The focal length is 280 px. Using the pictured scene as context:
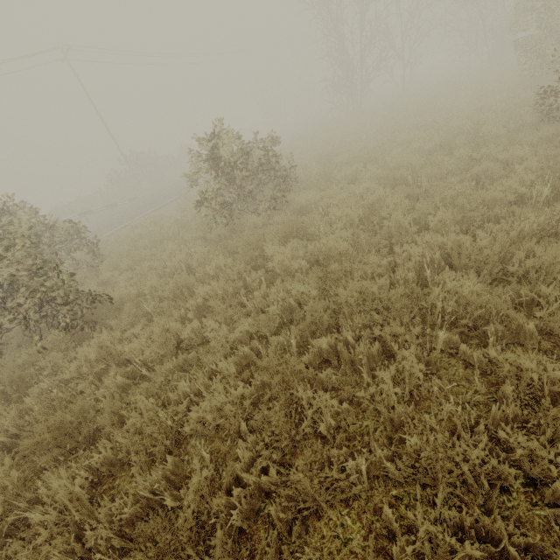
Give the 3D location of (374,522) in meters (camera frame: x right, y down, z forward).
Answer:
(0.73, 1.89, 2.18)

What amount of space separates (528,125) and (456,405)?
885cm

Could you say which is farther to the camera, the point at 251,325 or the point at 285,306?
the point at 285,306

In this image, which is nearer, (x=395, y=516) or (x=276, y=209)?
(x=395, y=516)

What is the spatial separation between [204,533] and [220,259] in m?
4.49

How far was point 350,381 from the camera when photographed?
3273mm

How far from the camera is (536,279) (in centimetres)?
365

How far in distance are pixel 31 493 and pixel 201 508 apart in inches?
89.4

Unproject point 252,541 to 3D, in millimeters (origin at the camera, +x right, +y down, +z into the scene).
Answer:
(-228, 2164, 2320)

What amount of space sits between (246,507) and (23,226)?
916 centimetres

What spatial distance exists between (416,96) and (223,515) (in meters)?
24.9

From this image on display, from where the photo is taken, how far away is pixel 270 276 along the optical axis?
19.3 ft

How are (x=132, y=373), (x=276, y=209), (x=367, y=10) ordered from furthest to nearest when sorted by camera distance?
(x=367, y=10)
(x=276, y=209)
(x=132, y=373)

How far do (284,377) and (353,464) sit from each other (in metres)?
1.01

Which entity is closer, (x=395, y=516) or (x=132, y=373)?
(x=395, y=516)

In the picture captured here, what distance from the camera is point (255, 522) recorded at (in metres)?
2.42

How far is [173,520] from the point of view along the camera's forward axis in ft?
8.64

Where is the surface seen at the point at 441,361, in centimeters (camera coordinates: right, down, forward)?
(179, 91, 311)

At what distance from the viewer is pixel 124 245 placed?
34.4 ft

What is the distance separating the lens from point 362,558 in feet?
6.68

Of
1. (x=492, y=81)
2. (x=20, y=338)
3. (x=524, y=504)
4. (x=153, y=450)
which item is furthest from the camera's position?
(x=492, y=81)

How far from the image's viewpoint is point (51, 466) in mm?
3383

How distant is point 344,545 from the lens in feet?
6.97
